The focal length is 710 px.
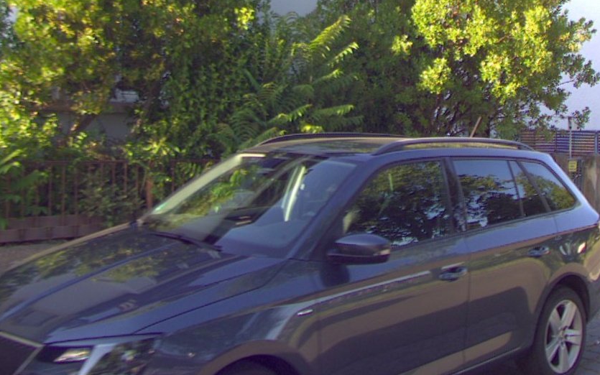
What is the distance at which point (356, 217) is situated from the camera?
181 inches

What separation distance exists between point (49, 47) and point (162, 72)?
151 centimetres

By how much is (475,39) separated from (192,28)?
3869 mm

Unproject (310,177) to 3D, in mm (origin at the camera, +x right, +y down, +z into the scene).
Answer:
(75, -71, 4792)

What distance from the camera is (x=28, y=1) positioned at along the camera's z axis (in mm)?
6488

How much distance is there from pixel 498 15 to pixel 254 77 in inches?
179

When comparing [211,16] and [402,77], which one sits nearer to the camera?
[211,16]

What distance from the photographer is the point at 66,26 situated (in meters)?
6.66

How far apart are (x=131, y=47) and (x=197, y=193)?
3.52 m

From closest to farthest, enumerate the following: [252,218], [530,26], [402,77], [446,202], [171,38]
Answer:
[446,202] → [252,218] → [171,38] → [530,26] → [402,77]

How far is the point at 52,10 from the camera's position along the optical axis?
6576mm

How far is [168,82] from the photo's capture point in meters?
7.60

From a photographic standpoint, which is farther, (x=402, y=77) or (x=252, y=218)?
(x=402, y=77)

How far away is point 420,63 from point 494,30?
1.80 metres

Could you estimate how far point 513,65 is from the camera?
32.5 ft

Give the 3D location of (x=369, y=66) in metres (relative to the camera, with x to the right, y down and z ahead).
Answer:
(1.07, -1.80, 10.88)

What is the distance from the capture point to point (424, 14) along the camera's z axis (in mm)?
9365

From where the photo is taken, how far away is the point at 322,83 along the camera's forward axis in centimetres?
916

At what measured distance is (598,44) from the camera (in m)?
21.7

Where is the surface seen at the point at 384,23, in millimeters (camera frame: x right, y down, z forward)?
(1167, -2168, 9650)

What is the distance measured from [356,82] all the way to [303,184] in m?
5.17

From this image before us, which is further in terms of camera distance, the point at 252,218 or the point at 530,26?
the point at 530,26

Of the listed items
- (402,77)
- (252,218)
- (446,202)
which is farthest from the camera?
(402,77)
